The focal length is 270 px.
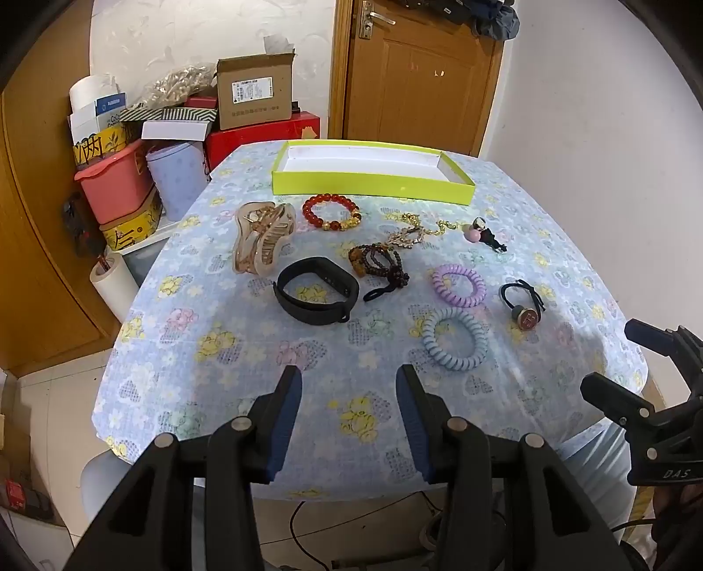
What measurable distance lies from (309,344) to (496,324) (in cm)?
15.8

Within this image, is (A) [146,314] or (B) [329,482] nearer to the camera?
(B) [329,482]

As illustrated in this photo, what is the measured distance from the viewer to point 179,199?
2.269ft

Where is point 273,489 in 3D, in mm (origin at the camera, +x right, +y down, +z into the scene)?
(-41, 104, 119)

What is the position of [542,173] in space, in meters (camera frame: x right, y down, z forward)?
(1.015, -0.665, 1.016)

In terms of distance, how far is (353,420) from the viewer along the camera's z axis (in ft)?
0.50

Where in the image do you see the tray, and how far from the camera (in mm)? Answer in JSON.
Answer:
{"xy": [374, 184], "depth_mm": 324}

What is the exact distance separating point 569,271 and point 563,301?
0.08 m

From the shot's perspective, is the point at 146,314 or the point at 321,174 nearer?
the point at 146,314

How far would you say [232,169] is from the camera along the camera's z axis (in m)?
0.39

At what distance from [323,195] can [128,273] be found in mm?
753

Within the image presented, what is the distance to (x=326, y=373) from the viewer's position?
172mm

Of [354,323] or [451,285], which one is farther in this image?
[451,285]

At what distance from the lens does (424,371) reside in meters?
0.18

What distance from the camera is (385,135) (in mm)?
1047

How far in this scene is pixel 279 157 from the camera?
35.0 cm

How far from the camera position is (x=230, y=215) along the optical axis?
0.29 meters

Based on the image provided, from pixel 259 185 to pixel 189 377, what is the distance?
0.29 m
